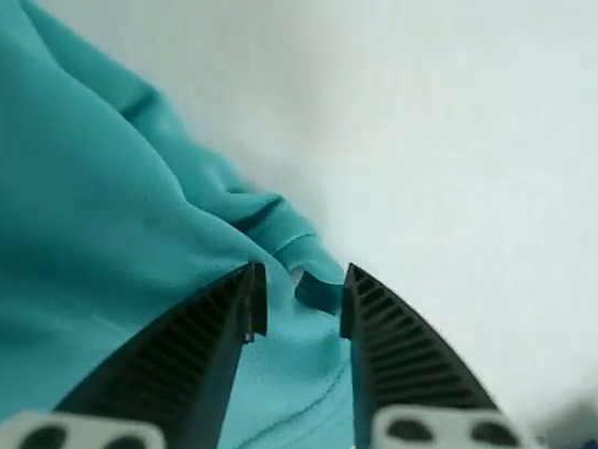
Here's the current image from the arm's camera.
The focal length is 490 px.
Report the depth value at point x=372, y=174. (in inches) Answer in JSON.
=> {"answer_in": 6.3}
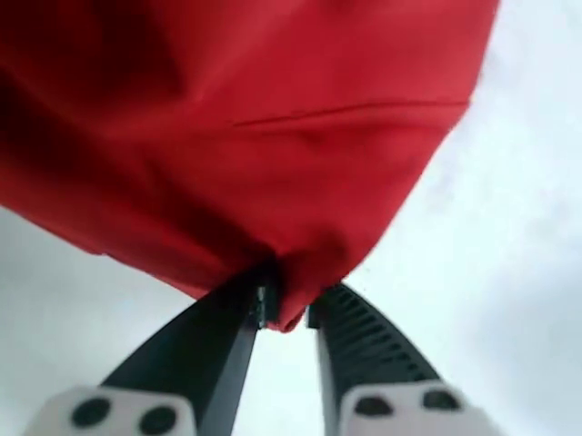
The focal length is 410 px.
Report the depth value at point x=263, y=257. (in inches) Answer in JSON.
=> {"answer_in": 5.0}
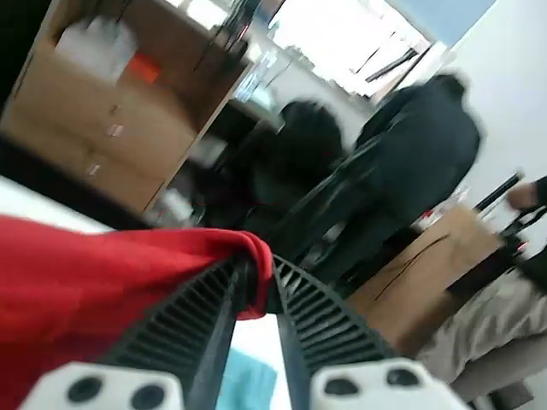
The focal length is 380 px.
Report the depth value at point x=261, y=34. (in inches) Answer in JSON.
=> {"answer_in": 85.5}
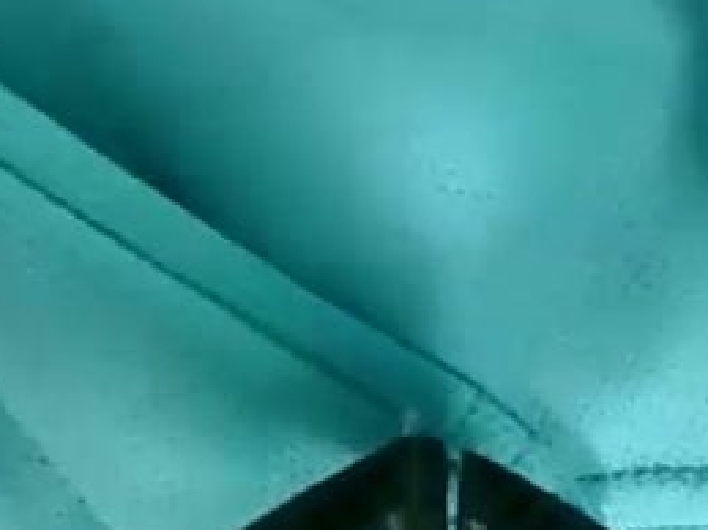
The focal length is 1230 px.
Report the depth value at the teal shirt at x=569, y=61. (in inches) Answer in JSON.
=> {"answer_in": 4.8}
